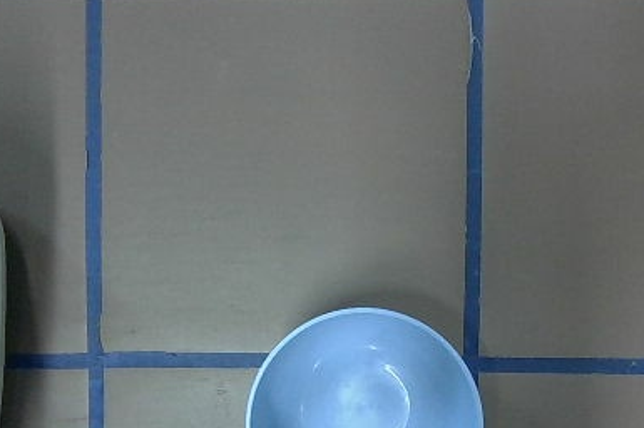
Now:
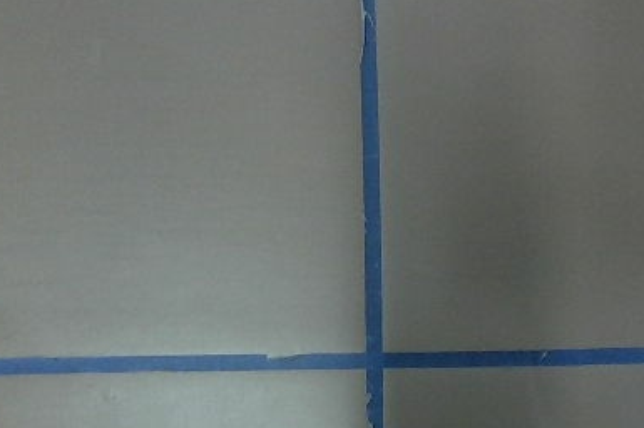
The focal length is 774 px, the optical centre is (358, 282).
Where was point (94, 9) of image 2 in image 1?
[221, 31]
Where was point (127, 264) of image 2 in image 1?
[243, 267]
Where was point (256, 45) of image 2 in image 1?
[370, 67]
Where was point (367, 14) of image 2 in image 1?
[475, 39]
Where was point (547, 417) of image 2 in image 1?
[635, 423]
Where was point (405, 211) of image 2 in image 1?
[504, 224]
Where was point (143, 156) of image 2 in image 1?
[261, 167]
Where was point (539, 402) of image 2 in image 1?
[627, 408]
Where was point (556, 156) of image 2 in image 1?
out of view
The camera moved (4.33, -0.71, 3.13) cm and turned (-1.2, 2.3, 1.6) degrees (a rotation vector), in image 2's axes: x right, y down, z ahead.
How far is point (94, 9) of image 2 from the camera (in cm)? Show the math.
Same point in image 1: (221, 31)
Lens distortion: small
Corrected for the turn = (221, 31) rotated by (1.2, -2.3, -1.6) degrees = (180, 15)
Disparity in x = 180 - 94 = 86 px
Pixels from centre = 180 - 358 = -178 px
Depth = (focal length · move right - pixels from centre · move ahead) / disparity = (774 · 4.33 - (-178) · 3.13) / 86 = (3351.42 - (-557.14)) / 86 = 3908.56 / 86 = 45.4 cm
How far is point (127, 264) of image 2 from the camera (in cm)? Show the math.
Same point in image 1: (243, 267)
Lens distortion: small
Corrected for the turn = (243, 267) rotated by (1.2, -2.3, -1.6) degrees = (210, 254)
Disparity in x = 210 - 127 = 83 px
Pixels from centre = 210 - 358 = -148 px
Depth = (focal length · move right - pixels from centre · move ahead) / disparity = (774 · 4.33 - (-148) · 3.13) / 83 = (3351.42 - (-463.24)) / 83 = 3814.66 / 83 = 46.0 cm
